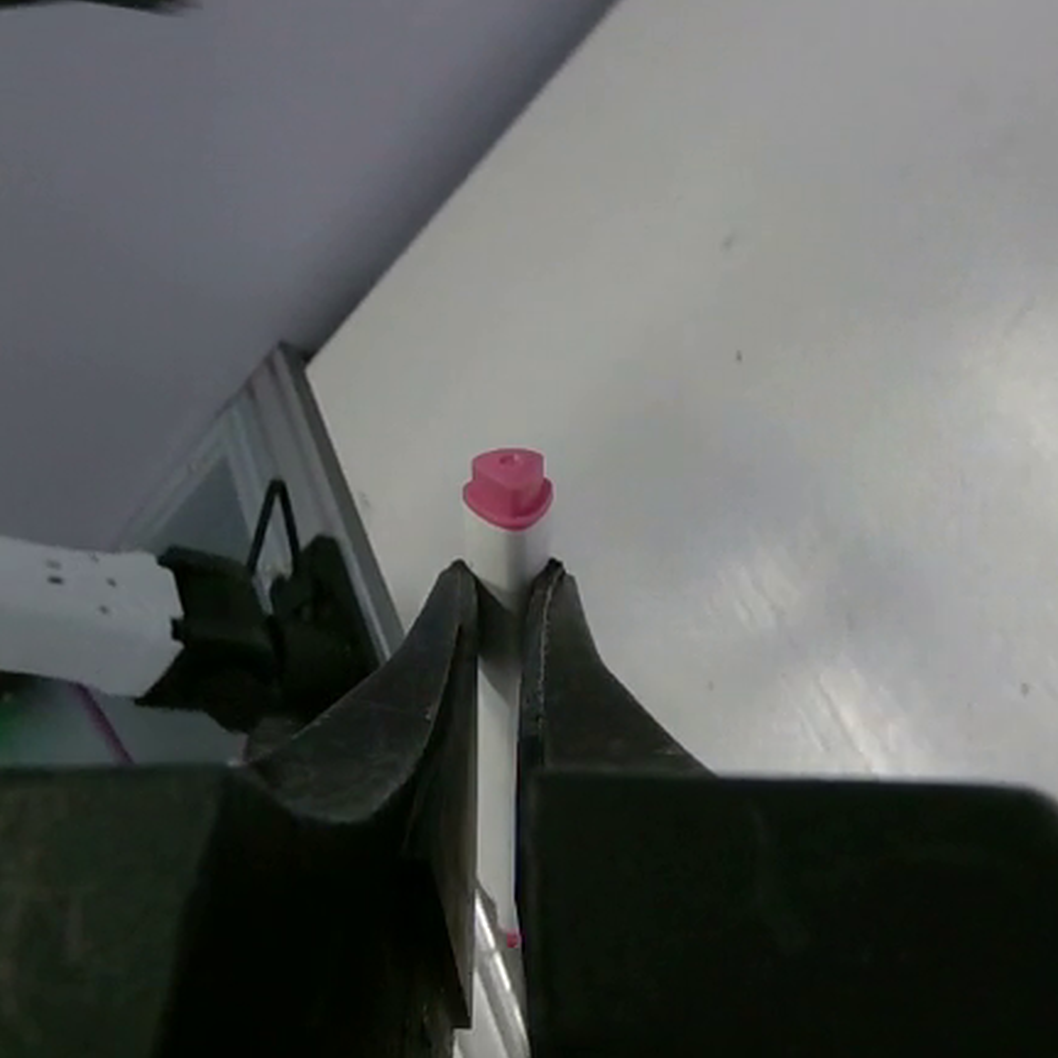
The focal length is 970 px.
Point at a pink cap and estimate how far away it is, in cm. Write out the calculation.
Location: (508, 491)
Endpoints: (473, 474), (550, 500)
Size in the image = √((550 − 473)² + (500 − 474)²) = 81 px
True size ≈ 1.1 cm
Distance = focal length × true size / size in the image = 970 × 1.1 / 81 = 13.2 cm
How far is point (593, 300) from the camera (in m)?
0.59
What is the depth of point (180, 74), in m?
0.61
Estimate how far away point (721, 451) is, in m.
0.50
